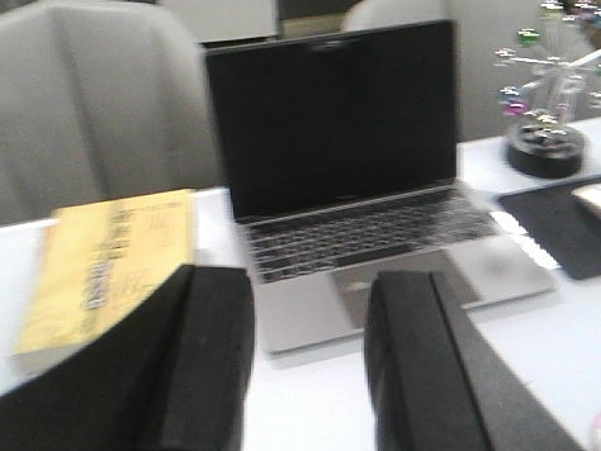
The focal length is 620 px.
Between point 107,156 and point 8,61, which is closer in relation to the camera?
point 8,61

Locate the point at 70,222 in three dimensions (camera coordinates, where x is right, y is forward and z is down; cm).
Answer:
(-24.5, 67.3, -0.4)

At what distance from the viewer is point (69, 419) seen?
0.236 ft

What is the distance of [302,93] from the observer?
2.275ft

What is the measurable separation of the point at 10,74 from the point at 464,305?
755mm

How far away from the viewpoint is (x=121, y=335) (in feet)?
0.302

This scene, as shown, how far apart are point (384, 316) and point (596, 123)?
0.935 metres

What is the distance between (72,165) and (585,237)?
2.557 ft

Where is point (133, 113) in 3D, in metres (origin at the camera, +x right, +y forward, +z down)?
(-0.274, 1.018, -0.185)

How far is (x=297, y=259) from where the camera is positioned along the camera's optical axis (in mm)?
689

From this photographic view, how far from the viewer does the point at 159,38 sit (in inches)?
38.66

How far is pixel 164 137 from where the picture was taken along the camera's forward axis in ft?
3.387

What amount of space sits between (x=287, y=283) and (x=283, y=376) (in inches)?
4.40

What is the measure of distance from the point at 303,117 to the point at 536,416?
64.6 centimetres

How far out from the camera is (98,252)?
627mm

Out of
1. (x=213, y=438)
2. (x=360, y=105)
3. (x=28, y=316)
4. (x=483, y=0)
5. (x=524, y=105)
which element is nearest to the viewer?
(x=213, y=438)

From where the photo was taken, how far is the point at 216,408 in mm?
83

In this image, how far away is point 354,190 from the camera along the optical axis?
0.770 metres

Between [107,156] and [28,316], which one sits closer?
[28,316]

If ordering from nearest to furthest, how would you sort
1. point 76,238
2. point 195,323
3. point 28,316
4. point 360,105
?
1. point 195,323
2. point 28,316
3. point 76,238
4. point 360,105

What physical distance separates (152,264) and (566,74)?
540 millimetres

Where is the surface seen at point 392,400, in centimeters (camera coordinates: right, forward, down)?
(1.3, 8.9, 2.4)

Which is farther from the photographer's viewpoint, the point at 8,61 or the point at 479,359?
the point at 8,61
